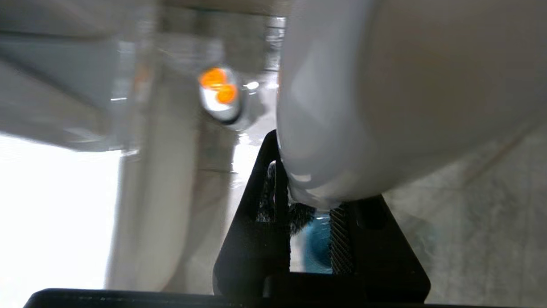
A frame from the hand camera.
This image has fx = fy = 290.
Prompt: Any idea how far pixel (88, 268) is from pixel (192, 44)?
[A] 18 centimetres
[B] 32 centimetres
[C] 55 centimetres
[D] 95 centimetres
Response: C

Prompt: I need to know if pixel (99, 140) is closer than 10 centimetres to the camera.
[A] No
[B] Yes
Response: A

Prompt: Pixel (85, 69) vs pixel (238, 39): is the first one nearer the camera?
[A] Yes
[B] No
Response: A

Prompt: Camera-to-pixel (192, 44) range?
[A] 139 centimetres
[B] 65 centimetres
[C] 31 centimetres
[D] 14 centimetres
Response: B

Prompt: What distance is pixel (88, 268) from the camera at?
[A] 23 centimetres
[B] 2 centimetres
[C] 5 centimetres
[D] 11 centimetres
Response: A

